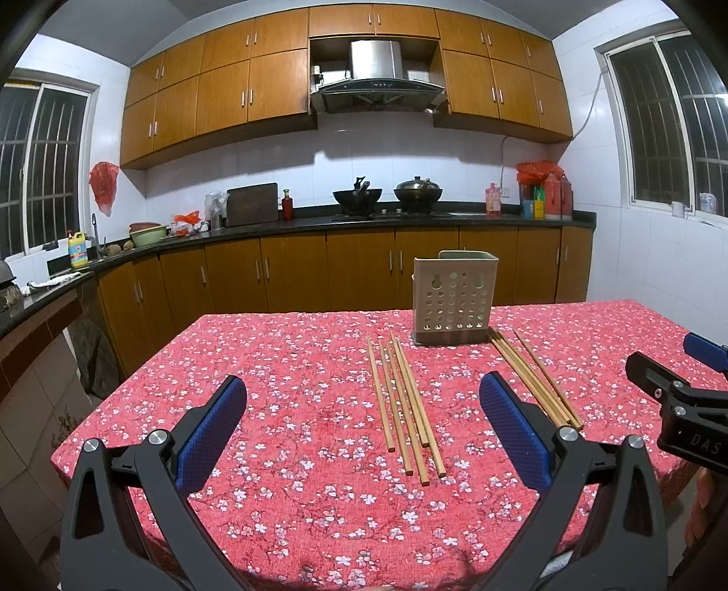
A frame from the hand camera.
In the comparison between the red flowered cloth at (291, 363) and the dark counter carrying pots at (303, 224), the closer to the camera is the red flowered cloth.
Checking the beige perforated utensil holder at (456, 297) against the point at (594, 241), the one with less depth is the beige perforated utensil holder at (456, 297).
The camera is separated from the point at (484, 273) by 0.40 m.
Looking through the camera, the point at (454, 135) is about 1.86 m away.
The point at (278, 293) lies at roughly 1.59 m from the camera.
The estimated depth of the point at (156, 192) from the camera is 1.87 m.
